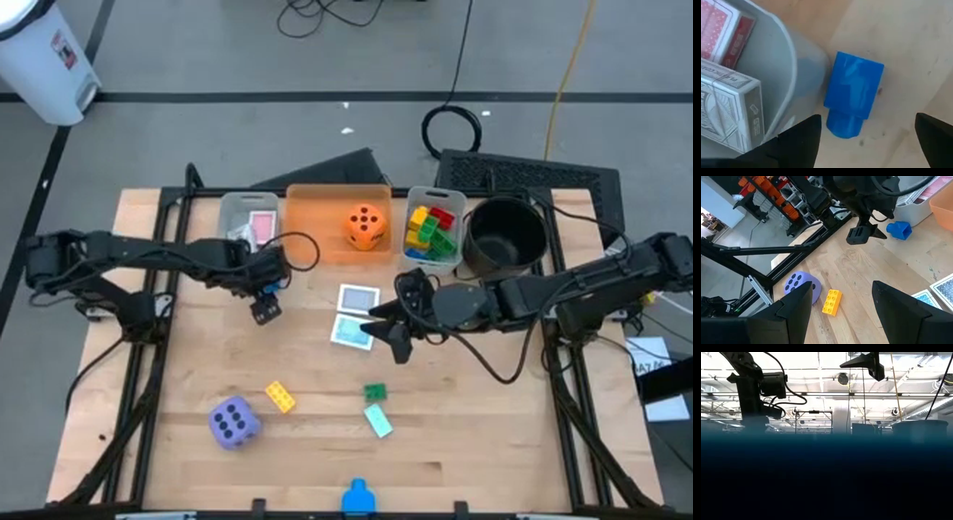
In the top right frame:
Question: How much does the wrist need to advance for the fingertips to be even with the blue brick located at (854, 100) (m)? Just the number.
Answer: 0.007

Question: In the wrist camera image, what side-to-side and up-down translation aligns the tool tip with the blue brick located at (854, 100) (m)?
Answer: left 0.008 and up 0.010

